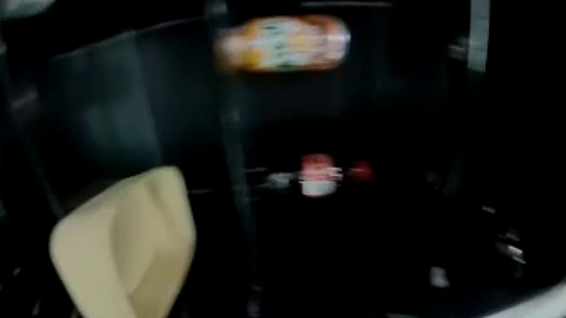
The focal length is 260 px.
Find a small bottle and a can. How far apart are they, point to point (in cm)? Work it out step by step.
Small bottle: at (318, 171), depth ≈ 33.9 cm
Can: at (283, 43), depth ≈ 27.0 cm
Offset in the image plane ≈ 15.1 cm
Depth offset = 33.9 - 27.0 = 6.9 cm
Distance = √(offset in the image plane² + depth offset²) = √(15.1² + 6.9²) = 16.6 cm
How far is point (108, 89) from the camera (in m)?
0.344
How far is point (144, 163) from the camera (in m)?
0.415
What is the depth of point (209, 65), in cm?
33.3
